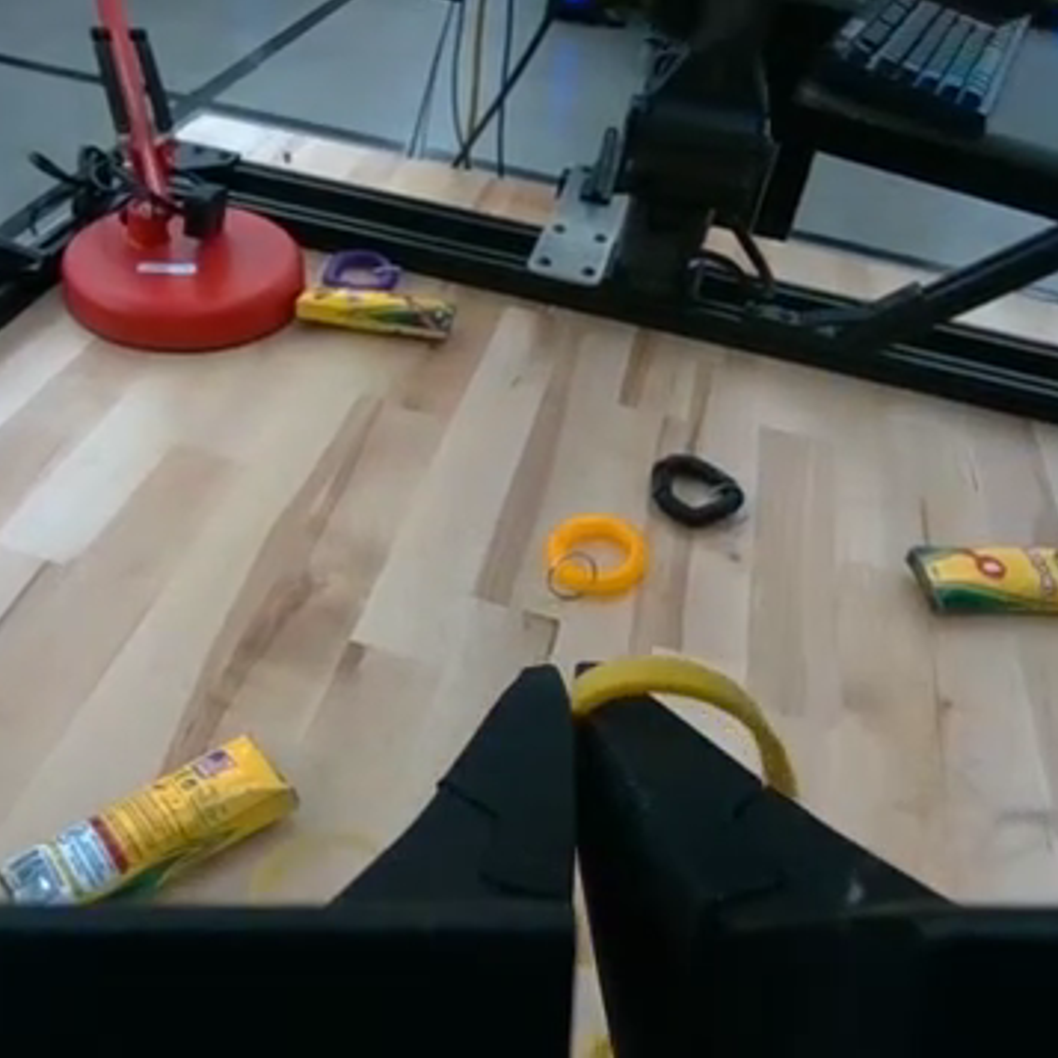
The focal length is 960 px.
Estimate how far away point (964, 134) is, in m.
0.840
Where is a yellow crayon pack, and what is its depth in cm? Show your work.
Position in the image: (223, 795)
Edges: (127, 799), (168, 877)
Apparent size = √((168 − 127)² + (877 − 799)²) = 88 px
Real size ≈ 3.0 cm
Depth = focal length × real size ÷ apparent size = 960 × 3.0 ÷ 88 = 32.7 cm
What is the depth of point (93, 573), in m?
0.434
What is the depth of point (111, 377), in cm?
54.0
